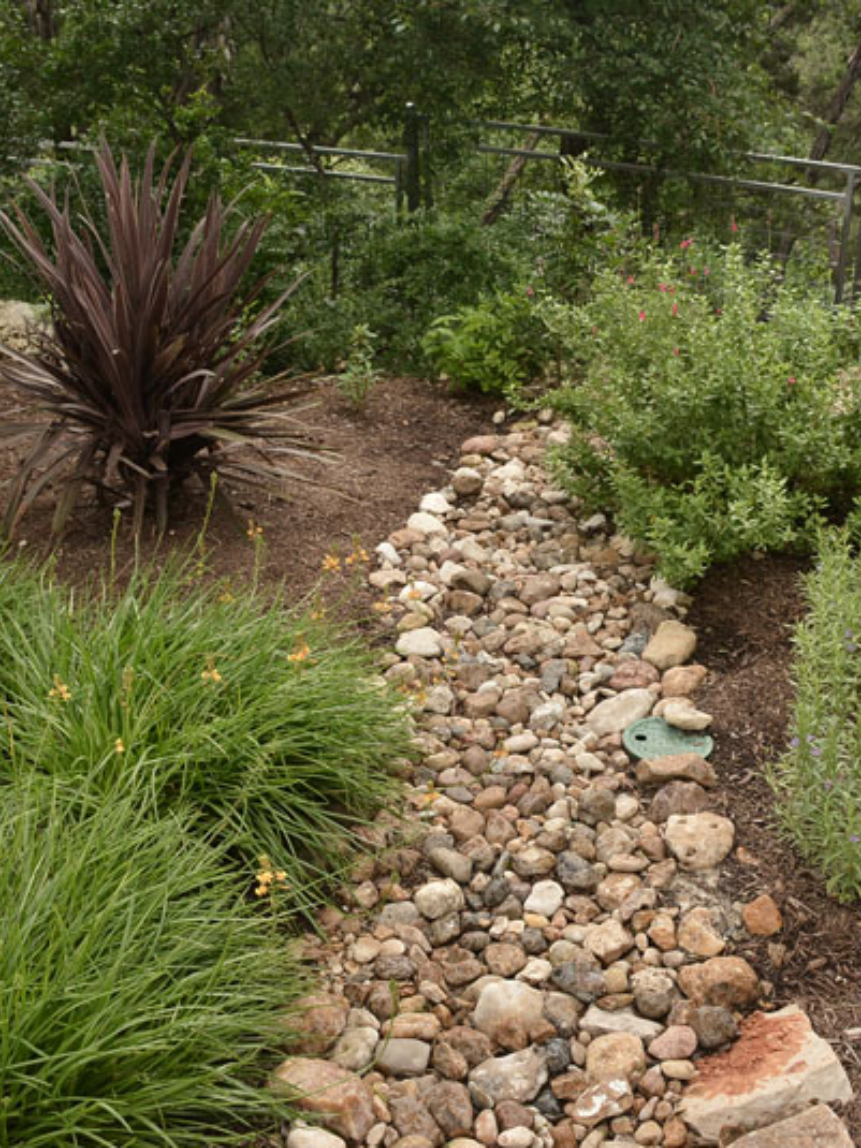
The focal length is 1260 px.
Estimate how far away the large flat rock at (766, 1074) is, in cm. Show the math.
Edge pixels: (680, 1110), (838, 1057)
Actual size ≈ 33.4 cm
Apparent size = sqrt((838 - 680)^2 + (1110 - 1057)^2) = 167 px
Distance = focal length * actual size / apparent size = 1260 * 33.4 / 167 = 252.0 cm
